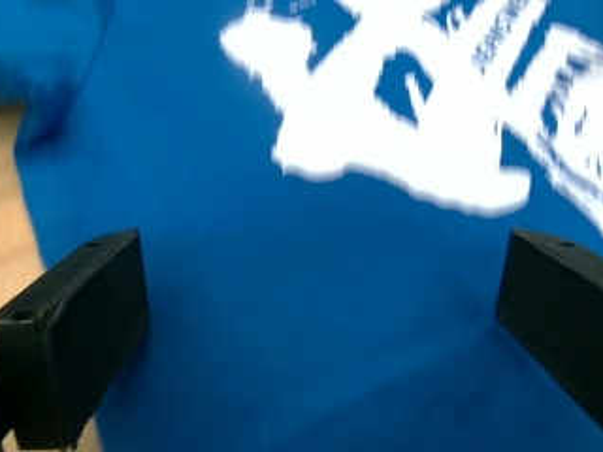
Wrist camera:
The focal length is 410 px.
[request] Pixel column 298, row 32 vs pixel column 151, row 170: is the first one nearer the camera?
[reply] no
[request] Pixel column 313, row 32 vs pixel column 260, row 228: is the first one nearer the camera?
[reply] no
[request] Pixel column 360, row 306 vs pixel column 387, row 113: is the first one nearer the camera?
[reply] yes
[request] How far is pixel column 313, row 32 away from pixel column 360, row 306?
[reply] 98 mm
